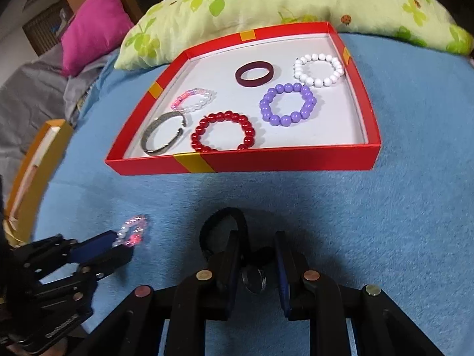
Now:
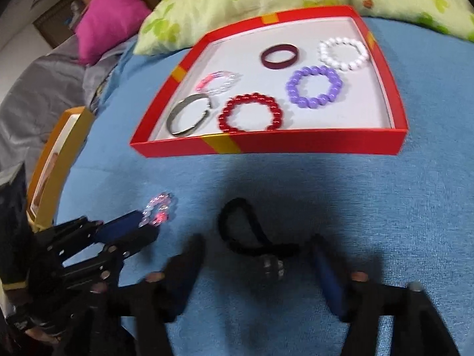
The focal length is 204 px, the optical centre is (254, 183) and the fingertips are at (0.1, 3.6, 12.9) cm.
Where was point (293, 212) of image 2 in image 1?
[267, 231]
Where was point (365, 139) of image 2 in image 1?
[337, 155]
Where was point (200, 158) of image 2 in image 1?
[173, 176]
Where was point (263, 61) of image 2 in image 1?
[238, 79]
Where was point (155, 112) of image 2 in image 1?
[130, 130]
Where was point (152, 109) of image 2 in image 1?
[128, 126]
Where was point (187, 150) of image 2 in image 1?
[161, 169]
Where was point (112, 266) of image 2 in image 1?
[85, 287]
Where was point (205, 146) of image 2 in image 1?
[178, 165]
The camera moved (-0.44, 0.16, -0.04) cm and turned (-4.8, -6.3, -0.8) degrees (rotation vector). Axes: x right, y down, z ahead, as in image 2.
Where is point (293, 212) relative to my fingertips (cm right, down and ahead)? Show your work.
Match in image 1: (267, 231)
Lens distortion: small
Corrected for the turn = (267, 231) rotated by (4.8, 6.3, 0.8) degrees = (289, 214)
Shift in x = 289 − 293 = -4 px, too small to triangulate
Depth by eye ≈ 13.7 cm
Right of the camera = (x − centre x) × depth / focal length = (293 − 254) × 13.7 / 204 = 2.6 cm
Down from the camera = (y − centre y) × depth / focal length = (212 − 183) × 13.7 / 204 = 1.9 cm
Offset = (right, down, depth) − fingertips = (2.6, 1.9, 13.7) − (0.1, 3.6, 12.9) = (2.5, -1.7, 0.8) cm
Between the fingers? maybe
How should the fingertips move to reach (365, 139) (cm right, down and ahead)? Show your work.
Match in image 1: (337, 155)
Lens distortion: too large to triangulate
Depth by eye ≈ 12.0 cm
Right of the camera ≈ 7.4 cm
Down from the camera ≈ -3.0 cm
Offset = (right, down, depth) − fingertips = (7.4, -3.0, 12.0) − (0.1, 3.6, 12.9) = (7.3, -6.6, -0.9) cm
Between the fingers? no
